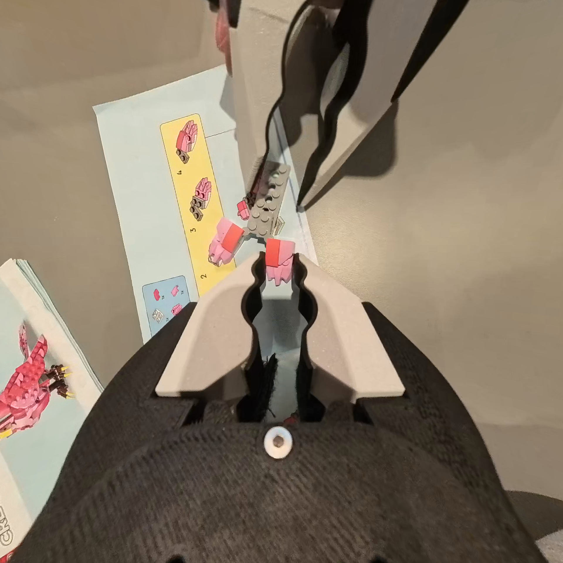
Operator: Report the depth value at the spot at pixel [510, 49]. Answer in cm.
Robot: Roughly 14.7 cm.
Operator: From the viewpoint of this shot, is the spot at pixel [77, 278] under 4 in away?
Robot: No.
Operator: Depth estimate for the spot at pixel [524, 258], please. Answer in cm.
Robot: Roughly 14.4 cm.
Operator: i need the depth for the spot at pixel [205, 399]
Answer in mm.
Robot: Roughly 63 mm.
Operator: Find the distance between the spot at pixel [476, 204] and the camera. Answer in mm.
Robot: Roughly 147 mm.
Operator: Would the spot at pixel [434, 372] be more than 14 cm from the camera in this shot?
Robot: No.
